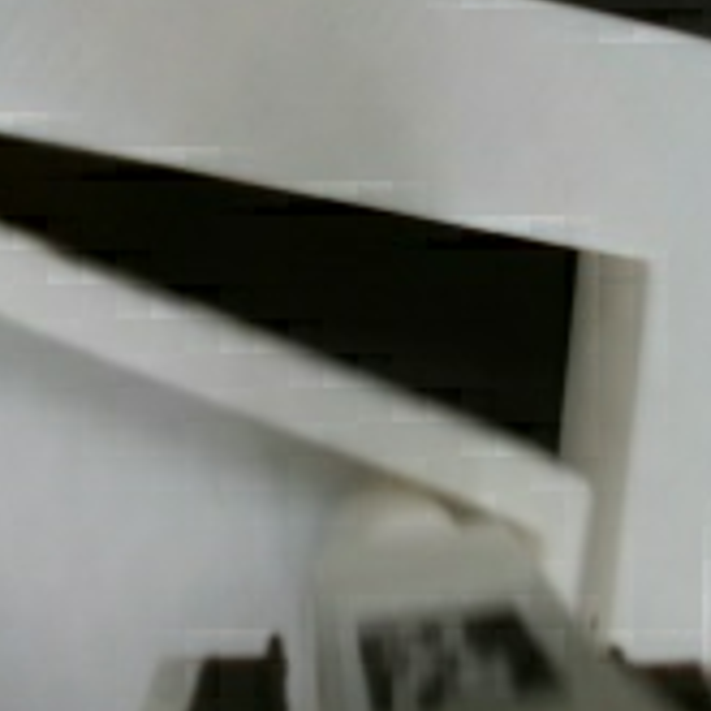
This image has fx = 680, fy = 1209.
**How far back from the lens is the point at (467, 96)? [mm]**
about 104 millimetres

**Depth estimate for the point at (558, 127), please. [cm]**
about 10.6 centimetres

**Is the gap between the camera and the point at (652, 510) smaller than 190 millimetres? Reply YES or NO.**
YES

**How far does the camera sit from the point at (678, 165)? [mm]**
about 108 millimetres

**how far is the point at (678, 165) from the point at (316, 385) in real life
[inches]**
about 2.4 inches

